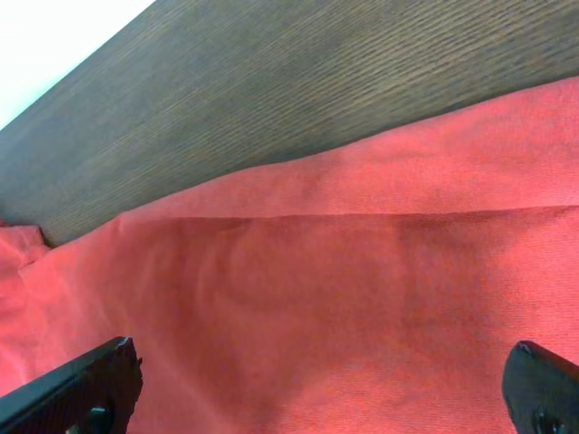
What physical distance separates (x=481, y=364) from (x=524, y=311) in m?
0.02

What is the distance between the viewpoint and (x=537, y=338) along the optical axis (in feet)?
0.40

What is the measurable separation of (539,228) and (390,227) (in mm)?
52

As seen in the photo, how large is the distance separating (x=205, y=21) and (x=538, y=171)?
0.21 meters

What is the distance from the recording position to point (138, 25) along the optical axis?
0.969 feet

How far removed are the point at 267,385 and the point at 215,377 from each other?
0.103 feet

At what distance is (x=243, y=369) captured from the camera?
18.6 centimetres

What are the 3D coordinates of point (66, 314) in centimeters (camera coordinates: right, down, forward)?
(-14.7, 6.5, 27.3)

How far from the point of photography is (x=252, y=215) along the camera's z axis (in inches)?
7.54

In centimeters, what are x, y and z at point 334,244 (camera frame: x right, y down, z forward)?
(2.0, 1.2, 16.7)

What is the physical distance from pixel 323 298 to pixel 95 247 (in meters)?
0.17

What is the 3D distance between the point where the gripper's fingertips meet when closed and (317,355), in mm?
75

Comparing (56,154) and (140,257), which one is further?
(56,154)

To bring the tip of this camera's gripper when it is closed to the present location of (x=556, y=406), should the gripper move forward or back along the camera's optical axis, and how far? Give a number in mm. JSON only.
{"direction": "back", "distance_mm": 23}

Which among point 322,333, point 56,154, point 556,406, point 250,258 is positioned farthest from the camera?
point 56,154

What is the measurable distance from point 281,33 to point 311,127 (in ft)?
0.21

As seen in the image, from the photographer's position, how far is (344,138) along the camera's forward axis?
0.577 feet

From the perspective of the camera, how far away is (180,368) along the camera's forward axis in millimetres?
208

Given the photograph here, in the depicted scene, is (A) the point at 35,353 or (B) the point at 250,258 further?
(A) the point at 35,353

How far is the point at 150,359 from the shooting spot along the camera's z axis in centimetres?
22.2

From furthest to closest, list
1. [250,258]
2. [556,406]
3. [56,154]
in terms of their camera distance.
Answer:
[56,154], [250,258], [556,406]

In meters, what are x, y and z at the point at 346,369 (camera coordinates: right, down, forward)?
(0.023, 0.062, 0.157)

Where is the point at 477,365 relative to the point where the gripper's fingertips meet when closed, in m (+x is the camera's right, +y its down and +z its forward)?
(0.057, 0.017, 0.035)

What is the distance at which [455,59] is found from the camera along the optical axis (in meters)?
0.15

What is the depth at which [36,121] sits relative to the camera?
360 millimetres

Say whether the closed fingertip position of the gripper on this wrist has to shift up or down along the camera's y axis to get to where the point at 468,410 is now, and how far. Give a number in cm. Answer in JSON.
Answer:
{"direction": "down", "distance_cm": 3.2}

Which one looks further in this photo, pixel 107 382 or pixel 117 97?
pixel 117 97
